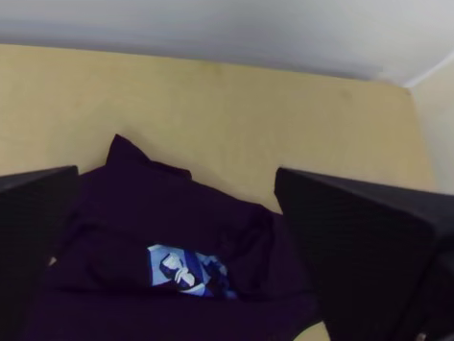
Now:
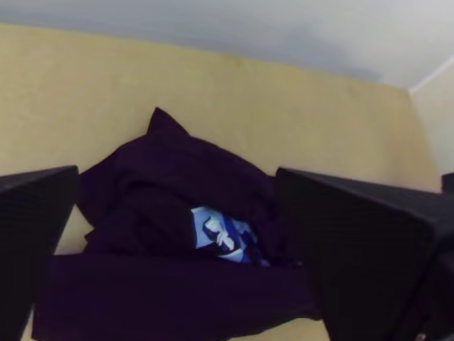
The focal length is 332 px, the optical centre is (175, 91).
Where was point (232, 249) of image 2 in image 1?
[193, 284]
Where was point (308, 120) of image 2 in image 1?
[292, 131]
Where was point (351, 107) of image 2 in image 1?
[342, 112]
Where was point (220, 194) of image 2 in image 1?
[182, 227]
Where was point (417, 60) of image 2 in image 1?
[418, 55]
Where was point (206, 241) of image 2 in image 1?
[163, 279]
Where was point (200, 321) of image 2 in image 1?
out of view
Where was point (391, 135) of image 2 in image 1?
[384, 141]
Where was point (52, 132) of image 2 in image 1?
[14, 158]
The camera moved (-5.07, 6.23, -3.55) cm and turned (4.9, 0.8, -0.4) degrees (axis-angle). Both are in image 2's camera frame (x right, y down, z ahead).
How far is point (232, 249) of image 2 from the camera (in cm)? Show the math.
Match in image 1: (193, 284)
Lens distortion: too large to triangulate
Depth by eye ≈ 34.5 cm
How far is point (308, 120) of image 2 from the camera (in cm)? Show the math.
Match in image 1: (292, 131)
Lens distortion: too large to triangulate
Depth by eye ≈ 56.9 cm
